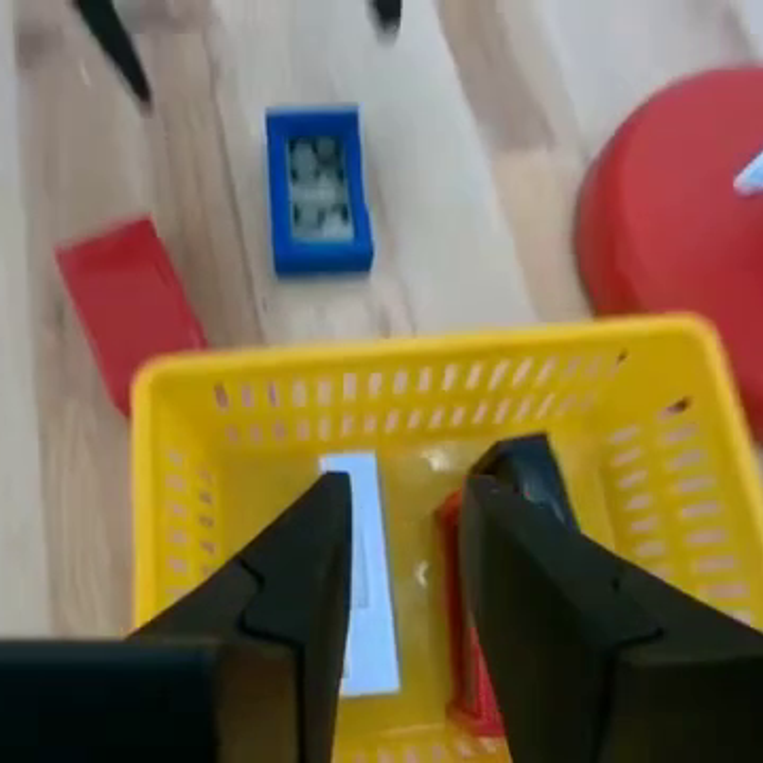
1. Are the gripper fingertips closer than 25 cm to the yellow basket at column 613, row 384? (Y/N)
Y
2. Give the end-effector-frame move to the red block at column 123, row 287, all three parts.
8.4 cm to the left, 0.7 cm up, 12.7 cm forward
